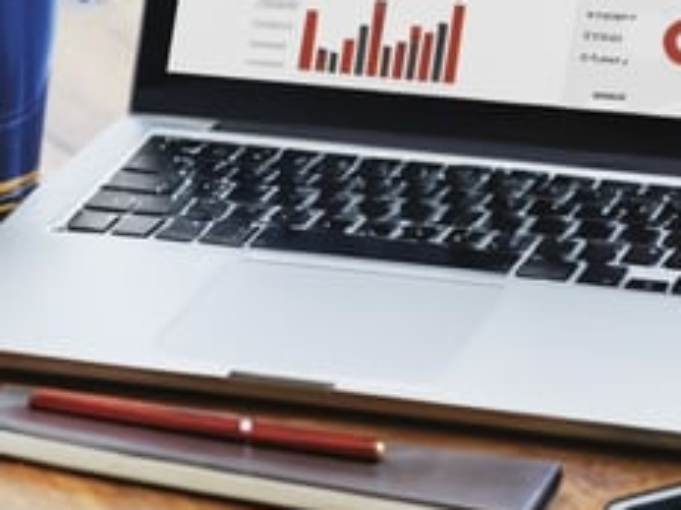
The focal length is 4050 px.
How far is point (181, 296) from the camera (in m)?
1.415
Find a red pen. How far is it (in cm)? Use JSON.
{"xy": [207, 423], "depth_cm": 133.3}
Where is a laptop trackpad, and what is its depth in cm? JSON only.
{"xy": [328, 322], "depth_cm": 139.6}
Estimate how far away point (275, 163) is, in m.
1.506
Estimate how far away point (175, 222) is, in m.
1.464
